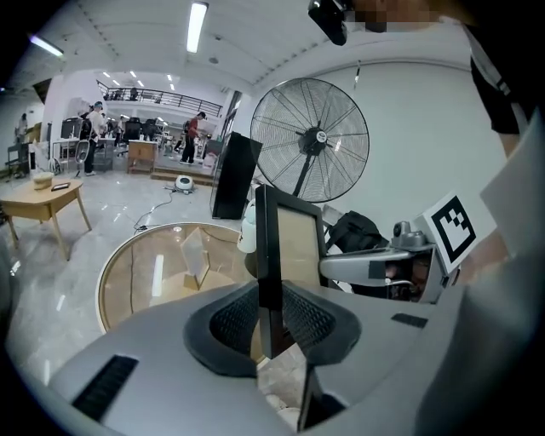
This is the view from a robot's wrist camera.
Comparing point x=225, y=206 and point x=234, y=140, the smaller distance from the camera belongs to point x=234, y=140.
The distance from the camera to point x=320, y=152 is 744 mm.
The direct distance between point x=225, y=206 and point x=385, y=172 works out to 1816 mm.
